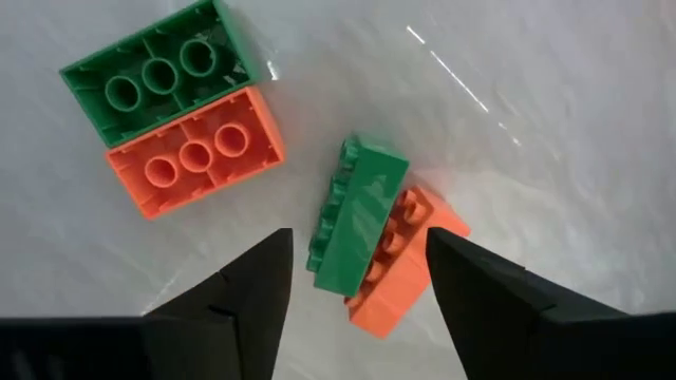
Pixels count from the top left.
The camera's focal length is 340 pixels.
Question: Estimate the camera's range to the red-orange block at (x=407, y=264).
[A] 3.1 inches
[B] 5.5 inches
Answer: [B]

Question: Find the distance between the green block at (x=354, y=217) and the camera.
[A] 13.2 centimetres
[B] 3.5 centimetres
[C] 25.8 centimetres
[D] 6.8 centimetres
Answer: [A]

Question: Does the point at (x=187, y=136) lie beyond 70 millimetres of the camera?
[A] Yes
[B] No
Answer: [A]

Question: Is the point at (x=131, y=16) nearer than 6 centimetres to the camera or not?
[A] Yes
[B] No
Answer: [B]

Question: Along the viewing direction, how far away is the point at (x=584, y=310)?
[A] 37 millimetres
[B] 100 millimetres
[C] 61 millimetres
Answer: [C]

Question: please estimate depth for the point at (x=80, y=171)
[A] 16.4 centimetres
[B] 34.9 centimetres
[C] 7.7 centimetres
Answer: [A]

